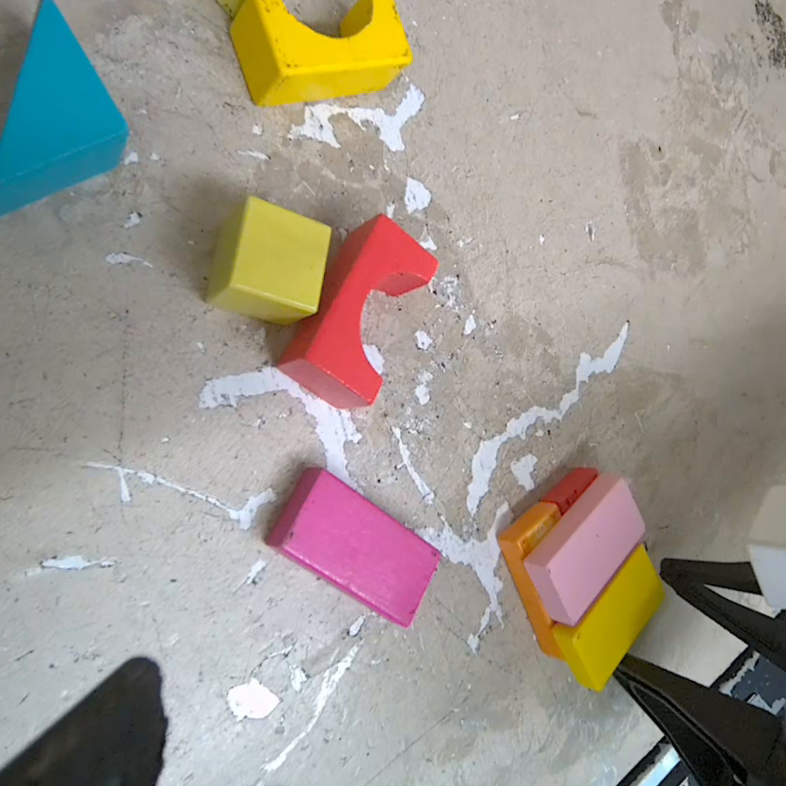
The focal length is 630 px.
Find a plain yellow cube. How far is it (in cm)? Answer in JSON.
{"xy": [269, 268], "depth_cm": 20.4}
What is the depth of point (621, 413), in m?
0.344
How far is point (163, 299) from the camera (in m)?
0.212
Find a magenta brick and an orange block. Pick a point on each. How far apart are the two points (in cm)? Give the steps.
Magenta brick: pixel (338, 533), depth ≈ 22.4 cm
Orange block: pixel (519, 538), depth ≈ 27.5 cm
Offset across the image ≈ 7.0 cm
Depth offset = 27.5 - 22.4 = 5.1 cm
Straight-line distance = sqrt(offset across the image^2 + depth offset^2) = sqrt(7.0^2 + 5.1^2) = 8.7 cm
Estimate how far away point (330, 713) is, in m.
0.229
